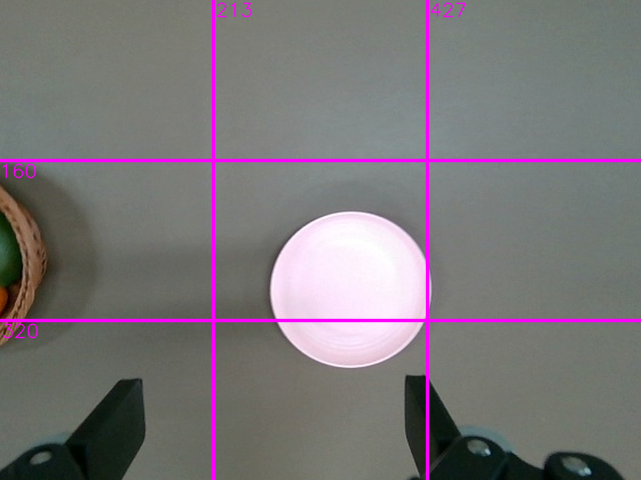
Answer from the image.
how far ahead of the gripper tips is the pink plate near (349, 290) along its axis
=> About 39.3cm.
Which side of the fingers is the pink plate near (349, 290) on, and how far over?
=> Looks like 7.3cm right.
